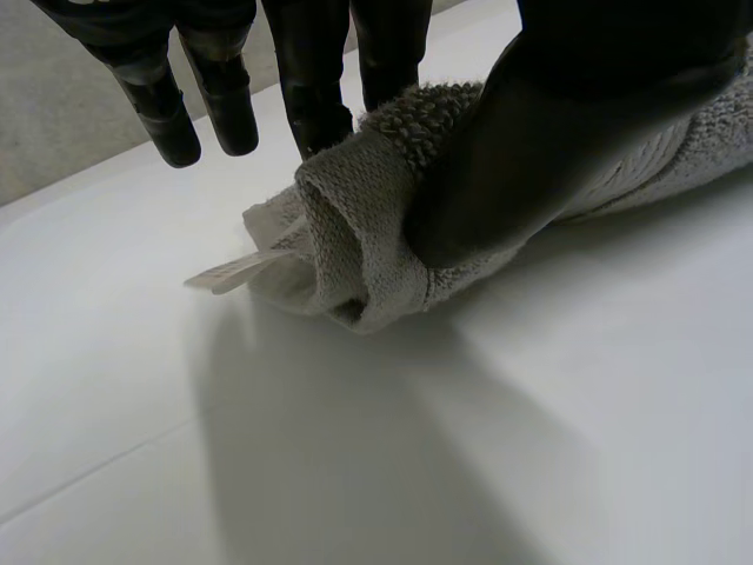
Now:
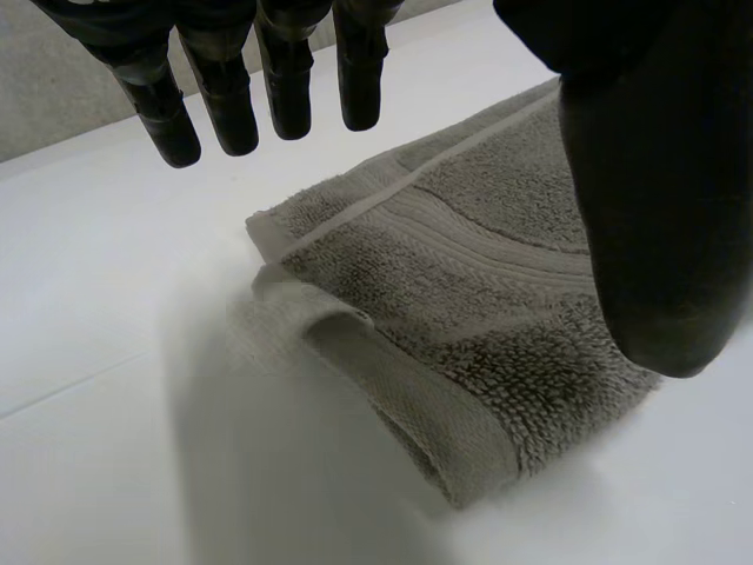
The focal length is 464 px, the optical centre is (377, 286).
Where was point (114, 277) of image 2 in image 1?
[150, 317]
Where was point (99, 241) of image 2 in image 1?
[131, 274]
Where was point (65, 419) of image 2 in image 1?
[97, 519]
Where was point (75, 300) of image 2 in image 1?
[107, 349]
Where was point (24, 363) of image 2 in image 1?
[48, 434]
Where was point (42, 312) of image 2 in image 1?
[70, 365]
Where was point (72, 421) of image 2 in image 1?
[106, 523]
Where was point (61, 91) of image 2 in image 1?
[88, 114]
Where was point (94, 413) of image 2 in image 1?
[134, 511]
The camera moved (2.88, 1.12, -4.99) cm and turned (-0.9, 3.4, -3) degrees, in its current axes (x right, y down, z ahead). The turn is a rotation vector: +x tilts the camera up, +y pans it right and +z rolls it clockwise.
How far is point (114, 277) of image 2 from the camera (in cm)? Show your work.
Match in image 1: (150, 317)
Lens distortion: small
Corrected for the turn = (150, 317) rotated by (0.9, -3.4, 3) degrees = (114, 298)
Disparity in y = 298 − 277 = 21 px
Pixels from centre = 298 − 286 = 12 px
Depth = (focal length × move down − pixels from centre × move ahead) / disparity = (464 × 1.12 − 12 × (-4.99)) / 21 = (519.68 − (-59.88)) / 21 = 579.56 / 21 = 27.6 cm
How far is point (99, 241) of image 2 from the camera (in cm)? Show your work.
Match in image 1: (131, 274)
Lens distortion: small
Corrected for the turn = (131, 274) rotated by (0.9, -3.4, 3) degrees = (96, 252)
Disparity in y = 252 − 241 = 11 px
Pixels from centre = 252 − 286 = -34 px
Depth = (focal length × move down − pixels from centre × move ahead) / disparity = (464 × 1.12 − (-34) × (-4.99)) / 11 = (519.68 − 169.66) / 11 = 350.02 / 11 = 31.8 cm
